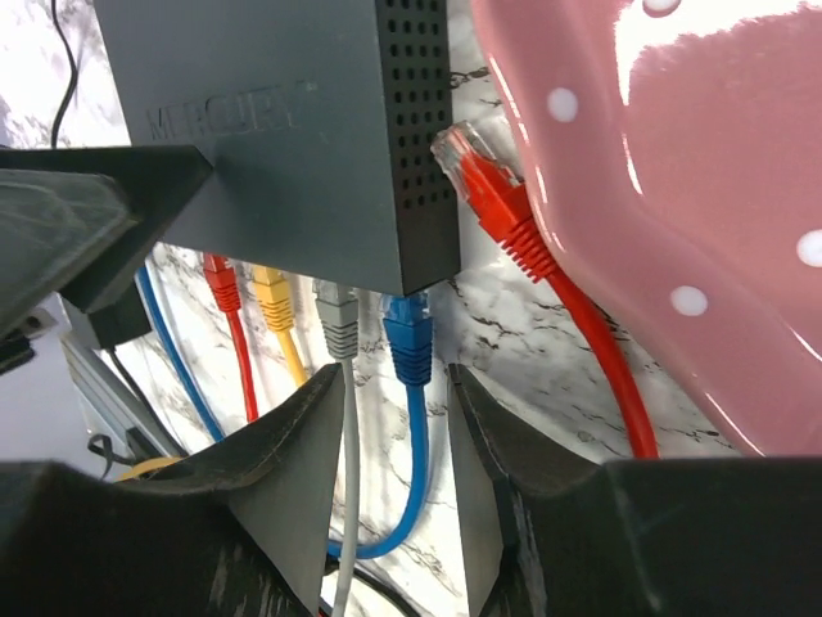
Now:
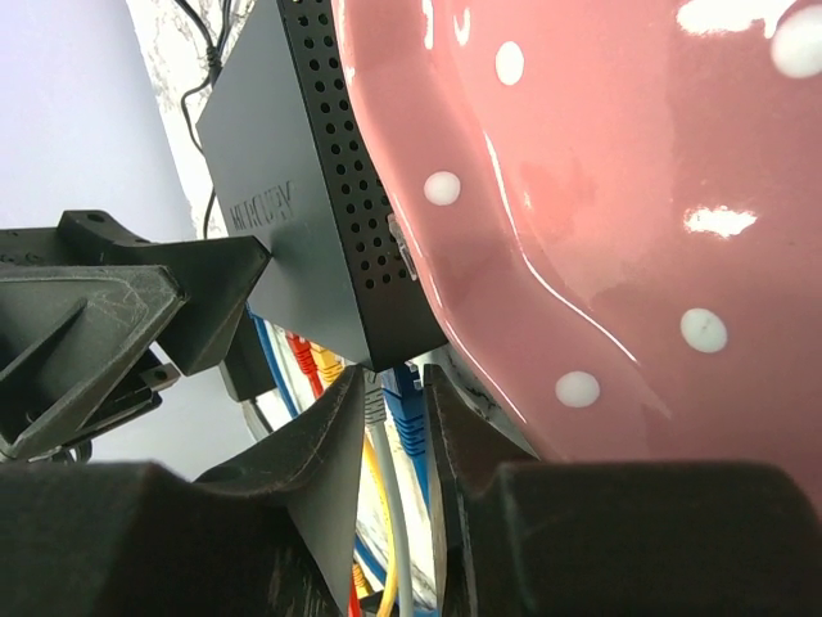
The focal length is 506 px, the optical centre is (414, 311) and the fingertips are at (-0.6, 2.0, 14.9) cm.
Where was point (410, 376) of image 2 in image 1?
[420, 306]
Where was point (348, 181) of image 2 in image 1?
[401, 89]
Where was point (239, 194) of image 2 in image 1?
[174, 94]
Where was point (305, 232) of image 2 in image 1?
[313, 142]
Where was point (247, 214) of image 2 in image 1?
[186, 118]
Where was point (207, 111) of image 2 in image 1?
out of view
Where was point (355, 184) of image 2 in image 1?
[406, 93]
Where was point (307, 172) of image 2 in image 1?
[347, 73]
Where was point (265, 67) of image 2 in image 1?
out of view
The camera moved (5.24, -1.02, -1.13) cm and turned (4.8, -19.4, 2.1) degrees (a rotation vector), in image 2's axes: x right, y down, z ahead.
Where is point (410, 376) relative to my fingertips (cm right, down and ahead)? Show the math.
Same point in image 1: (420, 306)
Lens distortion: small
With the camera's turn undone = (420, 306) rotated by (-4.8, 19.4, -2.1) degrees = (600, 346)
Disparity in x = 600 - 410 = 190 px
Pixels from centre = 600 - 414 = 186 px
Depth = (focal length * move right - pixels from centre * move ahead) / disparity = (506 * 5.24 - 186 * (-1.13)) / 190 = (2651.44 - (-210.18)) / 190 = 2861.62 / 190 = 15.1 cm
Right of the camera = (x - centre x) * depth / focal length = (410 - 414) * 15.1 / 506 = -0.1 cm
Down from the camera = (y - centre y) * depth / focal length = (376 - 311) * 15.1 / 506 = 1.9 cm
Offset = (right, down, depth) - fingertips = (-0.1, 1.9, 15.1) - (-0.6, 2.0, 14.9) = (0.5, -0.1, 0.2) cm
Between the fingers? yes
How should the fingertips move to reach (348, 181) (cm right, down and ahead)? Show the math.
Same point in image 1: (401, 89)
Lens distortion: small
With the camera's turn undone = (401, 89) rotated by (-4.8, 19.4, -2.1) degrees = (567, 127)
Disparity in x = 567 - 348 = 219 px
Pixels from centre = 567 - 414 = 153 px
Depth = (focal length * move right - pixels from centre * move ahead) / disparity = (506 * 5.24 - 153 * (-1.13)) / 219 = (2651.44 - (-172.89)) / 219 = 2824.33 / 219 = 12.9 cm
Right of the camera = (x - centre x) * depth / focal length = (348 - 414) * 12.9 / 506 = -1.7 cm
Down from the camera = (y - centre y) * depth / focal length = (181 - 311) * 12.9 / 506 = -3.3 cm
Offset = (right, down, depth) - fingertips = (-1.7, -3.3, 12.9) - (-0.6, 2.0, 14.9) = (-1.1, -5.3, -2.0) cm
Between the fingers? no
